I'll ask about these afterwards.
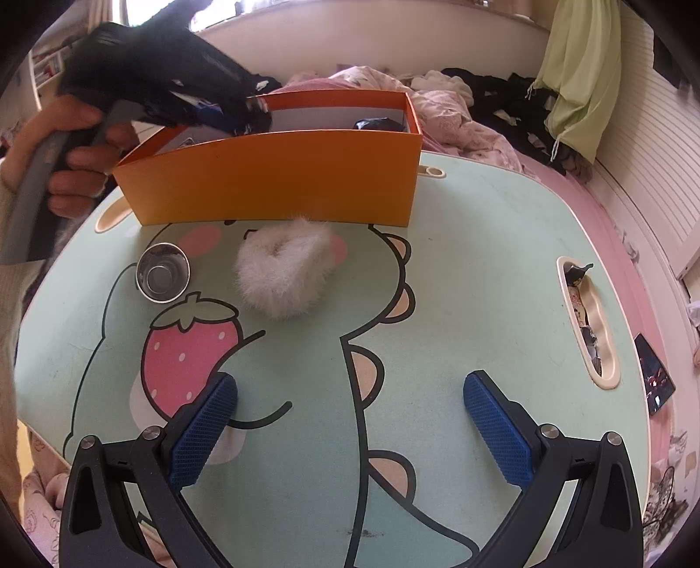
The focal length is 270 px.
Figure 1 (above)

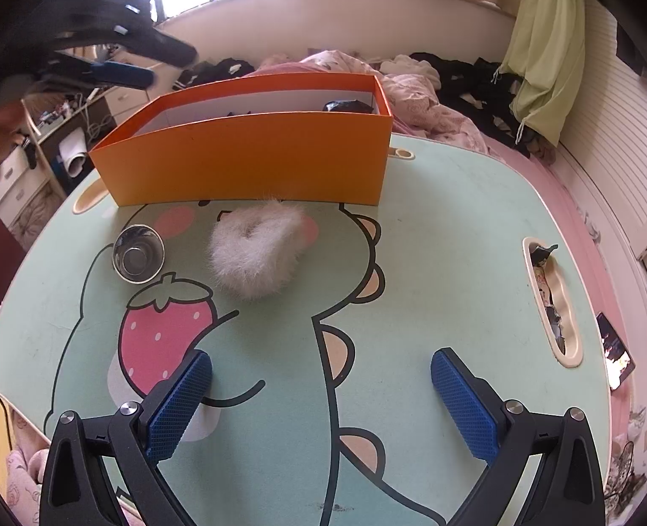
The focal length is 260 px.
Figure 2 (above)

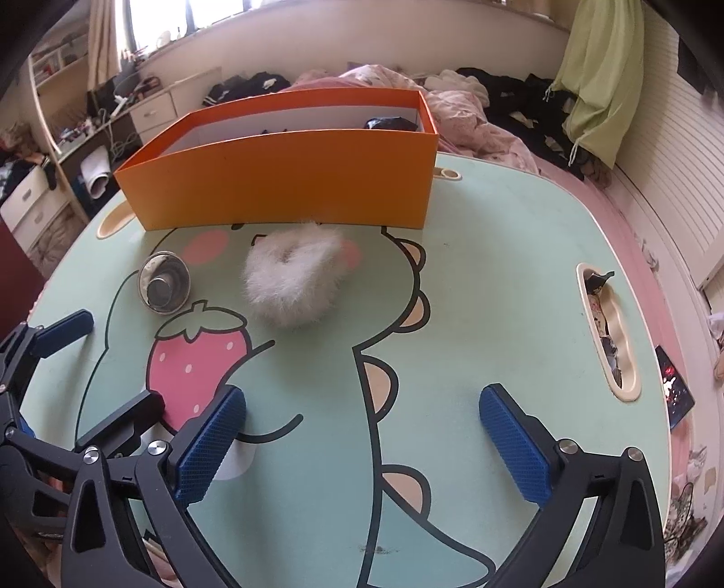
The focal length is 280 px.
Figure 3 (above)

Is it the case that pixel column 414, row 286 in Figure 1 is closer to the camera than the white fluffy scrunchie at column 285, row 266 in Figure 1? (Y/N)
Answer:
N
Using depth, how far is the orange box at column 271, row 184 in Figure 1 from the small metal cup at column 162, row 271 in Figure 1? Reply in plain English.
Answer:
The segment joining the orange box at column 271, row 184 in Figure 1 and the small metal cup at column 162, row 271 in Figure 1 has a length of 91mm.
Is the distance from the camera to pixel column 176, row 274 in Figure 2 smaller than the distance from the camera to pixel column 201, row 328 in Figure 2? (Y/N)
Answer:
N
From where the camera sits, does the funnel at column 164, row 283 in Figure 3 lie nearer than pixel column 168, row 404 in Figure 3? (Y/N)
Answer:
N
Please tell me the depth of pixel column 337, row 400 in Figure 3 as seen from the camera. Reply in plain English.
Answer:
The range from the camera to pixel column 337, row 400 in Figure 3 is 117mm.
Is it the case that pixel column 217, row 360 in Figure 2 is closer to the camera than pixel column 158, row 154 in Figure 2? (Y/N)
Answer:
Y
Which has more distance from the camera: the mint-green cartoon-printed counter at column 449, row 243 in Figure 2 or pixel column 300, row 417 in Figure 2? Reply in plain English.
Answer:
Checking pixel column 300, row 417 in Figure 2 against the mint-green cartoon-printed counter at column 449, row 243 in Figure 2, the farther from the camera turns out to be the mint-green cartoon-printed counter at column 449, row 243 in Figure 2.
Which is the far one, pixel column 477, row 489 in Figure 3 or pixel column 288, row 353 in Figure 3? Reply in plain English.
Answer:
Between pixel column 477, row 489 in Figure 3 and pixel column 288, row 353 in Figure 3, the greater distance from the camera belongs to pixel column 288, row 353 in Figure 3.
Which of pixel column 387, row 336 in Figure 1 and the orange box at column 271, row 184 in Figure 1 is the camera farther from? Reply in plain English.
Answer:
Given pixel column 387, row 336 in Figure 1 and the orange box at column 271, row 184 in Figure 1, the farther one from the lens is the orange box at column 271, row 184 in Figure 1.
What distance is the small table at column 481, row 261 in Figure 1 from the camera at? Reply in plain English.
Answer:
The distance from the camera to the small table at column 481, row 261 in Figure 1 comes out to 162mm.
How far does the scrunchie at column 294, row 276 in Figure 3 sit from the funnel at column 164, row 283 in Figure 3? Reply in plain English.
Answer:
The distance of the funnel at column 164, row 283 in Figure 3 from the scrunchie at column 294, row 276 in Figure 3 is about 88mm.
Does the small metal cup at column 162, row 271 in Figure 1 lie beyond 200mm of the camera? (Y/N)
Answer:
N
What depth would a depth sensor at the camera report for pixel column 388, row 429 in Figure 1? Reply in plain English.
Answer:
The camera is separated from pixel column 388, row 429 in Figure 1 by 105mm.
